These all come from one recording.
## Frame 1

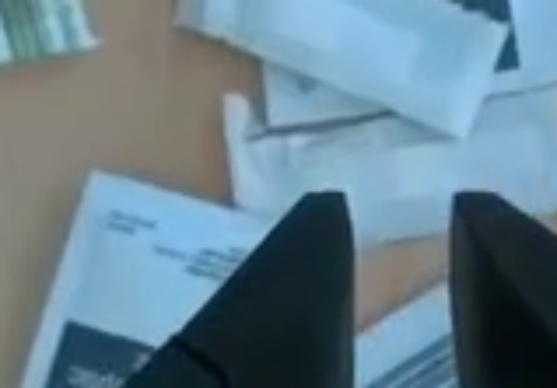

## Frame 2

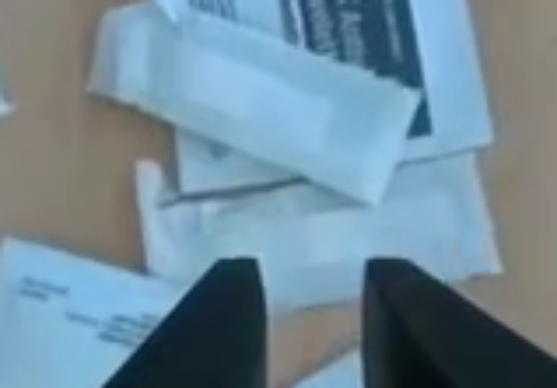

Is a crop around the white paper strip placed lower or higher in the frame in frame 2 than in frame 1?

lower

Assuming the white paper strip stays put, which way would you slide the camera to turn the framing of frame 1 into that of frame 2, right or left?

right

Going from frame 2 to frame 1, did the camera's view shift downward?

yes

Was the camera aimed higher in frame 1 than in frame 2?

no

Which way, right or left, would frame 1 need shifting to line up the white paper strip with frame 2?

left

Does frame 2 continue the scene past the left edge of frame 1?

no

